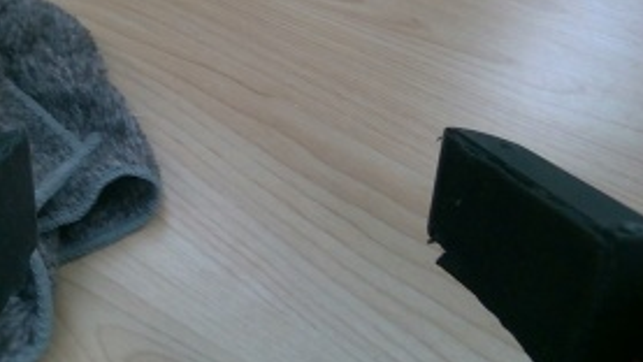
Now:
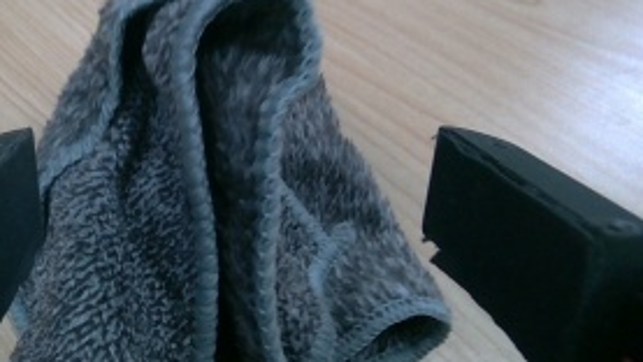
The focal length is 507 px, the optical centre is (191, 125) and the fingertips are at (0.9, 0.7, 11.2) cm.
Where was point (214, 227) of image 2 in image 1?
out of view
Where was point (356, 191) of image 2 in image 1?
[106, 112]
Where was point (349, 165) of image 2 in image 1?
[99, 94]
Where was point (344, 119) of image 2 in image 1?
[119, 70]
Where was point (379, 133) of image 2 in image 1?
[148, 77]
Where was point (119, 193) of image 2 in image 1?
out of view
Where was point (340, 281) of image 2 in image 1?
[82, 168]
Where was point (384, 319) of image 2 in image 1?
[101, 181]
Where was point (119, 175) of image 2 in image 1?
out of view
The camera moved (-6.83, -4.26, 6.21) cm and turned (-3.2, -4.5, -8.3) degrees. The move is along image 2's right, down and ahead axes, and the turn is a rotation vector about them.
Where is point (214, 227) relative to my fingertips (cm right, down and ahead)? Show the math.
Same point in image 1: out of view, so can't triangulate
Depth ≈ 10.7 cm
Right of the camera = (x - centre x) × depth / focal length = (214 - 191) × 10.7 / 507 = 0.5 cm
Down from the camera = (y - centre y) × depth / focal length = (227 - 125) × 10.7 / 507 = 2.2 cm
Offset = (right, down, depth) - fingertips = (0.5, 2.2, 10.7) - (0.9, 0.7, 11.2) = (-0.4, 1.5, -0.5) cm
Would the fingertips close on that exact spot? maybe
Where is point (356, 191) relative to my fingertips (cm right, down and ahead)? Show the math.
Same point in image 1: (106, 112)
Lens distortion: small
Without the rotation = (106, 112) rotated by (3.2, 4.5, 8.3) degrees = (151, 75)
Disparity in x = 151 - 356 = -205 px
Pixels from centre = 151 - 191 = -40 px
Depth = (focal length × move right - pixels from centre × move ahead) / disparity = (507 × (-6.83) - (-40) × 6.21) / (-205) = (-3462.81 - (-248.4)) / (-205) = -3214.41 / (-205) = 15.7 cm
Right of the camera = (x - centre x) × depth / focal length = (356 - 191) × 15.7 / 507 = 5.1 cm
Down from the camera = (y - centre y) × depth / focal length = (191 - 125) × 15.7 / 507 = 2.0 cm
Offset = (right, down, depth) - fingertips = (5.1, 2.0, 15.7) - (0.9, 0.7, 11.2) = (4.2, 1.3, 4.5) cm
Would the fingertips close on that exact spot? no
